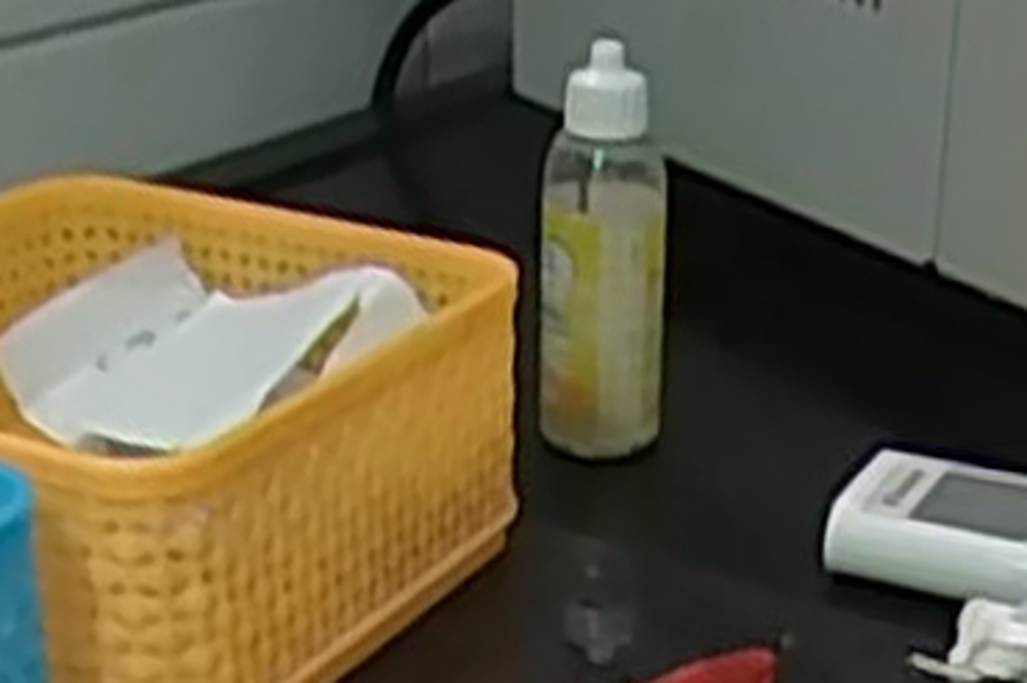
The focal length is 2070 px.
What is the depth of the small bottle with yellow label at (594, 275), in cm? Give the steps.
Opposite edges: (607, 37), (599, 462)
Real size ~ 11.2 cm
Apparent size = sqrt((607 - 599)**2 + (462 - 37)**2) = 425 px
Distance from the camera = focal length * real size / apparent size = 2070 * 11.2 / 425 = 54.6 cm
